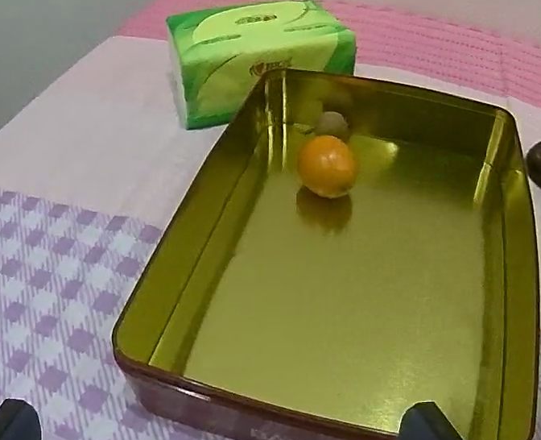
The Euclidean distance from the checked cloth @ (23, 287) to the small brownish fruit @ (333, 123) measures 9 in.
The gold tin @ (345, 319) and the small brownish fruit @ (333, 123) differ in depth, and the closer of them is the gold tin.
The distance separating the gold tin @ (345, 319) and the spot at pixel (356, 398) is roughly 2 in.
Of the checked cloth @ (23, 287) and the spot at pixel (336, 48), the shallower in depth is the checked cloth @ (23, 287).
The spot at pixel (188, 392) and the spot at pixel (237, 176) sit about 6 in from each other.
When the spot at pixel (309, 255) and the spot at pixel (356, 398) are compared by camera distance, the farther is the spot at pixel (309, 255).
